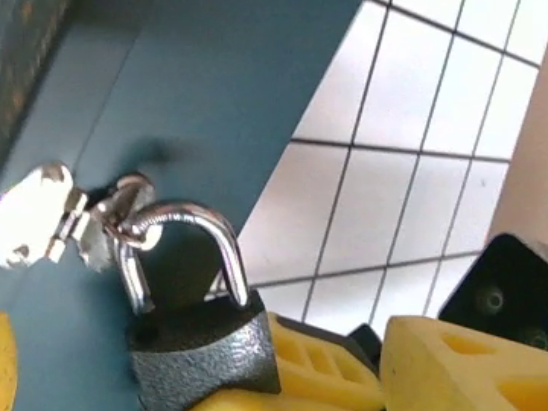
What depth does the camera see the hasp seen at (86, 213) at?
12.7 centimeters
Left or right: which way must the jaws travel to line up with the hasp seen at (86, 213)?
left
